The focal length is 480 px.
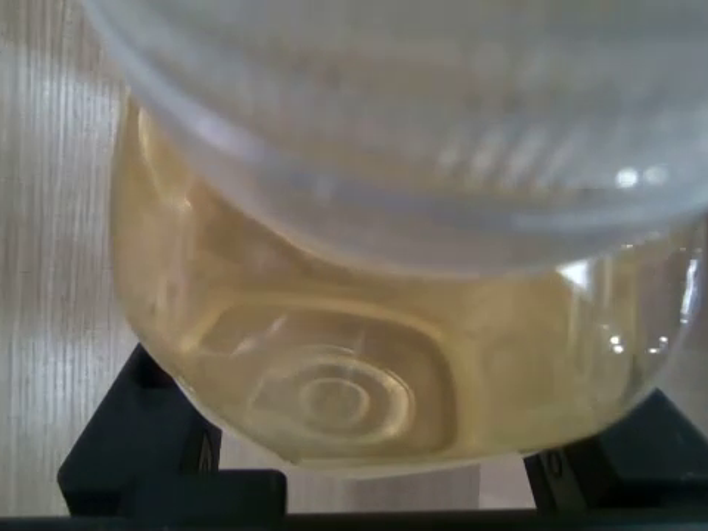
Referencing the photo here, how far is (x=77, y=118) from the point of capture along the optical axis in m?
0.18

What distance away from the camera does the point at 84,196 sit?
0.610 feet

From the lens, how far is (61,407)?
17.9 cm

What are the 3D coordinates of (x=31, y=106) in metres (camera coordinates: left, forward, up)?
(0.121, 0.171, 0.060)

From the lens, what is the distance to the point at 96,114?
19.0 cm

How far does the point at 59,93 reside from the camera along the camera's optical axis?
0.18m

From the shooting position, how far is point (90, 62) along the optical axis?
18.8 cm

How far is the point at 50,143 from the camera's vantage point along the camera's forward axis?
17.6cm

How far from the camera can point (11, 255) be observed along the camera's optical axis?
0.17 metres

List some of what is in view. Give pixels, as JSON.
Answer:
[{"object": "drink bottle", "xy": [403, 339]}]

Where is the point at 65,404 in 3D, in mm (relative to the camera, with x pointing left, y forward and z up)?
(113, 180, -55)
